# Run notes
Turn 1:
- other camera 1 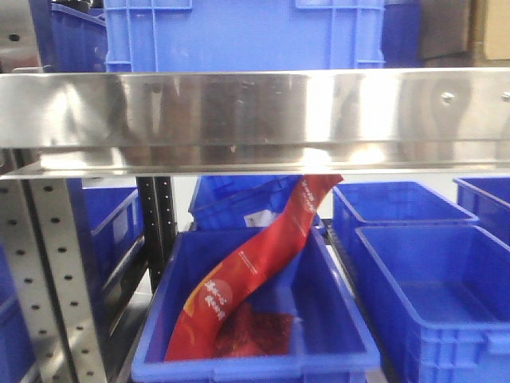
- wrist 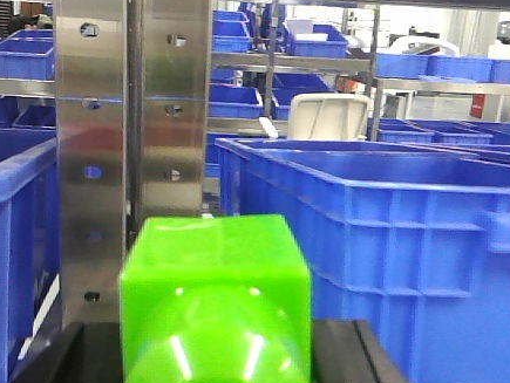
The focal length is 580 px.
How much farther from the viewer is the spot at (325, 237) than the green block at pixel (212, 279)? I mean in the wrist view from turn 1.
About 370 mm.

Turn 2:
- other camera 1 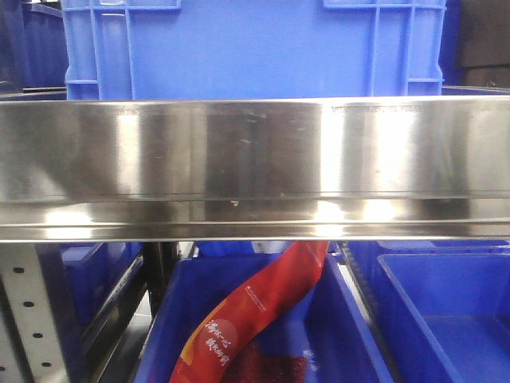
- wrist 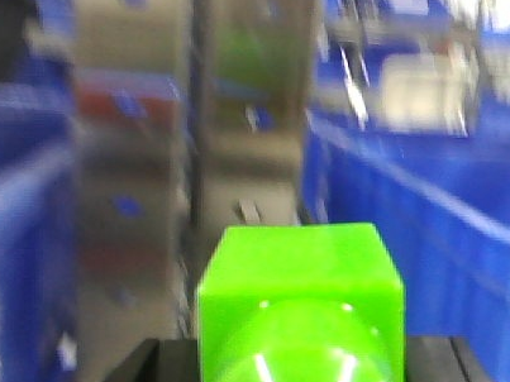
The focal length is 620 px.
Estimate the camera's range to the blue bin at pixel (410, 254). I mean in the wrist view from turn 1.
About 426 mm.

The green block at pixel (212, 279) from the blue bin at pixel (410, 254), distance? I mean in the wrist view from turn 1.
About 358 mm.

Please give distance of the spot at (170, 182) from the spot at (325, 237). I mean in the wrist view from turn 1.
About 131 mm.

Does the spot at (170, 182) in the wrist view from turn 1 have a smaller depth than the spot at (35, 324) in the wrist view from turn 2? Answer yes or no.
No.

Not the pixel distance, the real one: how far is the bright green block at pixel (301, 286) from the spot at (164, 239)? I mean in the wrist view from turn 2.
About 208 mm.

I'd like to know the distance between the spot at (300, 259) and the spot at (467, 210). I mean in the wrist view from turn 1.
About 361 mm.

